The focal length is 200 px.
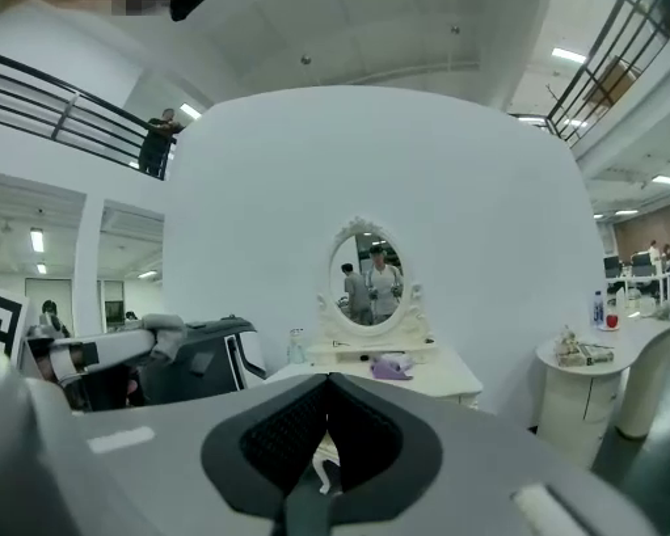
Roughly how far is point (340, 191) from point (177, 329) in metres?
1.24

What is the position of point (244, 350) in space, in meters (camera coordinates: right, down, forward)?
(-0.507, 0.459, 0.994)

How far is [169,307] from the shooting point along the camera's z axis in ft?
5.66

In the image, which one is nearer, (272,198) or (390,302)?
(390,302)

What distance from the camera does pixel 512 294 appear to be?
0.92 m

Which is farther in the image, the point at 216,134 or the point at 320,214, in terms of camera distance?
the point at 216,134

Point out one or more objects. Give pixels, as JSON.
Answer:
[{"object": "distant mirror", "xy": [369, 278]}]

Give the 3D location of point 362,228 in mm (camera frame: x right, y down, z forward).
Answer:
(164, -235, 1171)

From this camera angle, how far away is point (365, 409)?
0.07m

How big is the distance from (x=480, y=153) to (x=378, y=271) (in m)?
1.04

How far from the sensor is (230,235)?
1.50 meters

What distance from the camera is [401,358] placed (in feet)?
2.88

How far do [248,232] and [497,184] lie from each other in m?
1.74

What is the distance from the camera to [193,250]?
1.65m

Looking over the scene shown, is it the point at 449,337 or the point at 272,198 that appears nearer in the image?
the point at 449,337

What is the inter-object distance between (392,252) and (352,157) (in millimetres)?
699

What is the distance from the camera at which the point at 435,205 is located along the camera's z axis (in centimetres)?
108.7

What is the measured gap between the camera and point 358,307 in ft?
3.92
